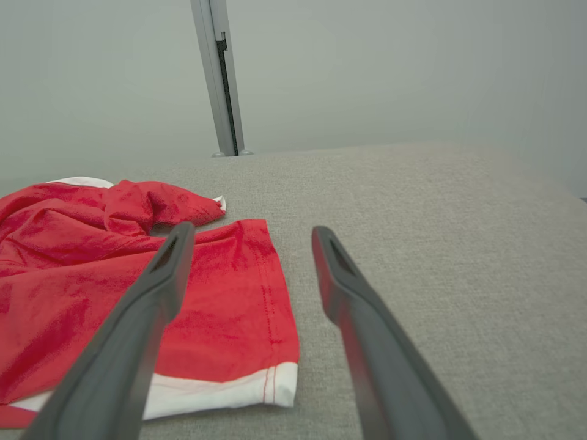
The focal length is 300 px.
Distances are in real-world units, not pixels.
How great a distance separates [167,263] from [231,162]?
355 mm

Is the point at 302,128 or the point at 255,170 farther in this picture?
the point at 302,128

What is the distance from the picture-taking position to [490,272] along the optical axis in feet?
0.809

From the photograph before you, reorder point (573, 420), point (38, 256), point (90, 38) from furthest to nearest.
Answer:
1. point (90, 38)
2. point (38, 256)
3. point (573, 420)

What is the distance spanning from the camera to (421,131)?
2.376 feet

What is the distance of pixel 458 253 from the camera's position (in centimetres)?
26.1

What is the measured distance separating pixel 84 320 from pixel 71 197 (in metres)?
0.181

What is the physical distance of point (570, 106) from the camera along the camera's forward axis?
70.1 centimetres

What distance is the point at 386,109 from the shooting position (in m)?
0.690

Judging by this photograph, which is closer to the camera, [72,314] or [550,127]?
[72,314]

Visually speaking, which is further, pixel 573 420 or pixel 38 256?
pixel 38 256

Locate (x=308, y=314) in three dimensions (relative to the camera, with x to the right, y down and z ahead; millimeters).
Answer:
(10, 66, 213)

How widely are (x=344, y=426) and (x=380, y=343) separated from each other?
5.02 inches

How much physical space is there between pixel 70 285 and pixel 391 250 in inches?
9.83

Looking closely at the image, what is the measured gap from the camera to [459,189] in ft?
1.122

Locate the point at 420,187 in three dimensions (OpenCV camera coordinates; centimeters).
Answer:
(13.7, -3.6, 34.4)

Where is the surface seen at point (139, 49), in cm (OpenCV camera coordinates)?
(-32.2, -35.9, 58.4)

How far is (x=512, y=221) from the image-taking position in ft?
0.976

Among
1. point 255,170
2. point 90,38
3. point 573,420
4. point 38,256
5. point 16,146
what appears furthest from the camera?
point 16,146

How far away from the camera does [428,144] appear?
450mm

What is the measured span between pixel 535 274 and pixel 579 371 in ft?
0.257

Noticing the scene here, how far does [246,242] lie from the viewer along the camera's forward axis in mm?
242

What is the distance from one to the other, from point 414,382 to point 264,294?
0.160 metres
